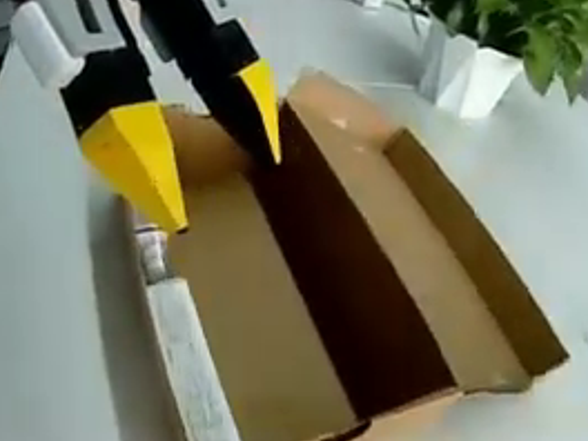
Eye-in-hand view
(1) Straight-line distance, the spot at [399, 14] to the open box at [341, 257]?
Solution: Approx. 87.8cm.
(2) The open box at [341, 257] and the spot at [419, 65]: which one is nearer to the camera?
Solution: The open box at [341, 257].
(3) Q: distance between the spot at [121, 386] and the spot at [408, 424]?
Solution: Approx. 19.2cm.
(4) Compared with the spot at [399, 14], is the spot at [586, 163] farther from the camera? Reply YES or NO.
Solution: NO.
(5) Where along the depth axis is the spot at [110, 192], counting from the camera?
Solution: Approx. 42.3cm.
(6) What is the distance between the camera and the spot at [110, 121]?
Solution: Approx. 14.0cm.
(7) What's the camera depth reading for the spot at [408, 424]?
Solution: Approx. 24.7cm.
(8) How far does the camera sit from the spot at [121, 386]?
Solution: Approx. 29.3cm.
